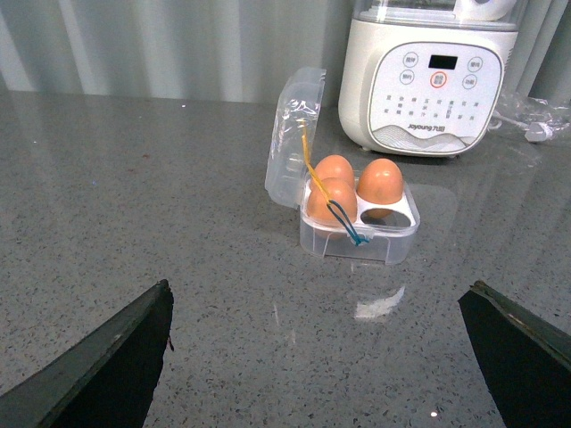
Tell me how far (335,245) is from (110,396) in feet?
0.79

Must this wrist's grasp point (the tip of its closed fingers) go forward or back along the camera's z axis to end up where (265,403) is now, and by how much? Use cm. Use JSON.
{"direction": "forward", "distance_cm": 9.3}

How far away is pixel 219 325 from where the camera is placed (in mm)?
238

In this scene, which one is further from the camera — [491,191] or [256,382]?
[491,191]

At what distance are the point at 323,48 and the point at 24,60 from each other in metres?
0.58

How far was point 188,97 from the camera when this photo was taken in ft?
2.37

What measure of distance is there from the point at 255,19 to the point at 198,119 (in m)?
0.22

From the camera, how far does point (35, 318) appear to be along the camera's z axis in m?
0.24

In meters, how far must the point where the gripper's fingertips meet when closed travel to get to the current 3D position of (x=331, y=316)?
0.16

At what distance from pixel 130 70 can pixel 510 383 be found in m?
0.79

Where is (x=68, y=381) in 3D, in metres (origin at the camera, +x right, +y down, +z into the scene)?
(-0.039, 0.029, 0.063)

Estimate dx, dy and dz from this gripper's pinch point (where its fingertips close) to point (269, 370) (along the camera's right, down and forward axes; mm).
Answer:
(-18, 69, 110)

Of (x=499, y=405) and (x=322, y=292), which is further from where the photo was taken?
(x=322, y=292)

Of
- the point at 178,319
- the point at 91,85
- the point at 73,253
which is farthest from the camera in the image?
the point at 91,85

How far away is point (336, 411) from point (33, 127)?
23.81 inches

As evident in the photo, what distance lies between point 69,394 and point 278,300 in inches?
8.04

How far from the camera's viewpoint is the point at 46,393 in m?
0.06

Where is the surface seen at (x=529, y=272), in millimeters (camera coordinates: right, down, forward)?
(209, 45, 302)

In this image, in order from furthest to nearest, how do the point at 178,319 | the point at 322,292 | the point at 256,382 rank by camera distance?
the point at 322,292, the point at 178,319, the point at 256,382

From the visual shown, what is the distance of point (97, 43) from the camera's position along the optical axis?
0.67 meters

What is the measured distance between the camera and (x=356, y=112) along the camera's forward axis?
0.47 meters

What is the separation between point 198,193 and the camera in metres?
0.39

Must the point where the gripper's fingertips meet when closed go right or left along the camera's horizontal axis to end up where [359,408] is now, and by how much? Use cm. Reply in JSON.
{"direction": "right", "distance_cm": 3.2}

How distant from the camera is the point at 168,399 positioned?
194mm

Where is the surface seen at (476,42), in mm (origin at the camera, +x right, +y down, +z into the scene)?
(215, -199, 395)

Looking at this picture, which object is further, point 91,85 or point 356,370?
point 91,85

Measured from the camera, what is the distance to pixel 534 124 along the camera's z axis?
587mm
